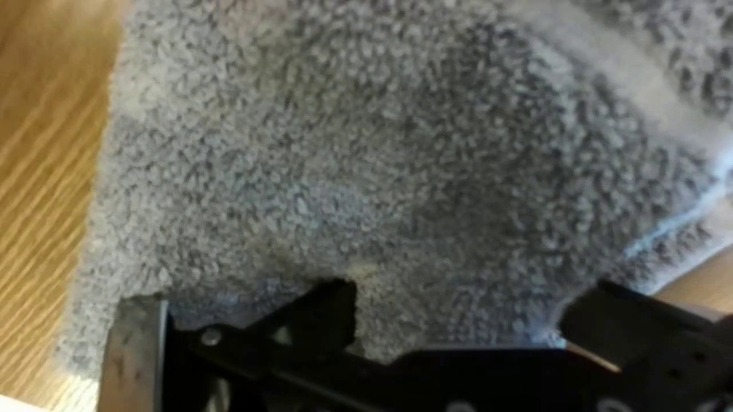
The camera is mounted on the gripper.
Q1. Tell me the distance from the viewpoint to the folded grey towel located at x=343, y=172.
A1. roughly 109 mm

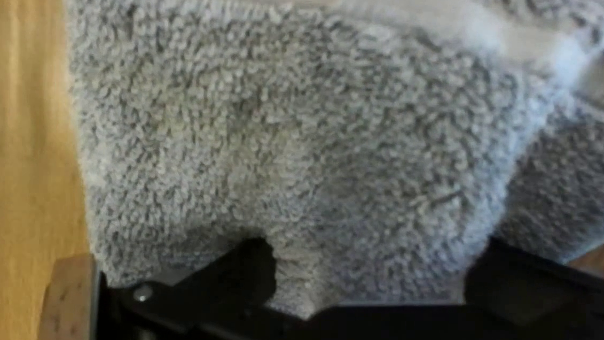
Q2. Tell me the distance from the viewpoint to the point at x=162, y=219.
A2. roughly 106 mm

